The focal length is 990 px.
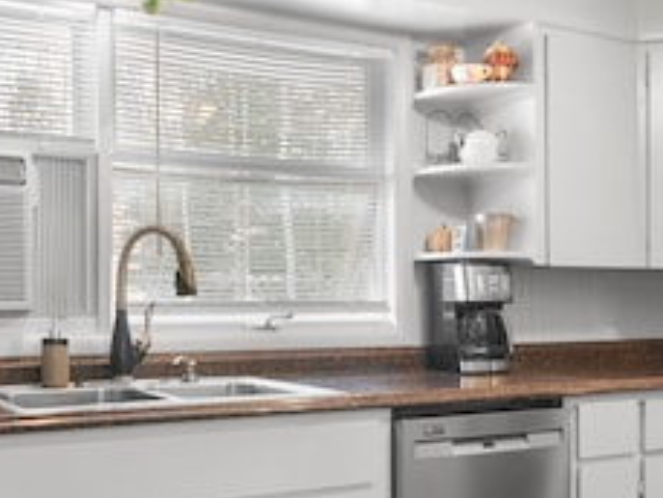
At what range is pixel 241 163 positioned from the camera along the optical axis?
128 inches

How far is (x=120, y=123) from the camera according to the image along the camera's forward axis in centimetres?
302

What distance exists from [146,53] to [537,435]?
1641 mm

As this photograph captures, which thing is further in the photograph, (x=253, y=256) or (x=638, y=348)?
(x=638, y=348)

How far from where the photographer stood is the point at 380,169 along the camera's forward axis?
3542 millimetres

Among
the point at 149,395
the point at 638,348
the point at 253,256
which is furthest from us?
the point at 638,348

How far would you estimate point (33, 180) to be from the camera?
9.22 ft

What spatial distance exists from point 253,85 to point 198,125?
0.26 m

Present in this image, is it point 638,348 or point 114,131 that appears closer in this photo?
point 114,131

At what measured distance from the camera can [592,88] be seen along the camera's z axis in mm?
3564

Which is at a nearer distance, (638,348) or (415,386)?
(415,386)

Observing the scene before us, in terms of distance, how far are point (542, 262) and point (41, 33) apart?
69.9 inches

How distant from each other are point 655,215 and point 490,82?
0.80 meters

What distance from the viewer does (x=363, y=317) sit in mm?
3435

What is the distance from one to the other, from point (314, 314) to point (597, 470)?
102 cm

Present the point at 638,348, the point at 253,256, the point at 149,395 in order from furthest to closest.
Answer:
the point at 638,348 > the point at 253,256 > the point at 149,395

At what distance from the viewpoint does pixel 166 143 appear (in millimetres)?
3099

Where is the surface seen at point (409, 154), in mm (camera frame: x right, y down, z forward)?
(267, -329, 3550)

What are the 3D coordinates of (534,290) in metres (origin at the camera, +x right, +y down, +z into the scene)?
(0.75, 0.16, 3.80)

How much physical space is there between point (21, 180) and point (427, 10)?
4.59 ft

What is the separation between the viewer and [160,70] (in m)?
3.10

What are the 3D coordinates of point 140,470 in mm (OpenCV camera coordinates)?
(-436, 502, 2203)

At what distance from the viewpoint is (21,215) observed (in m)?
2.79
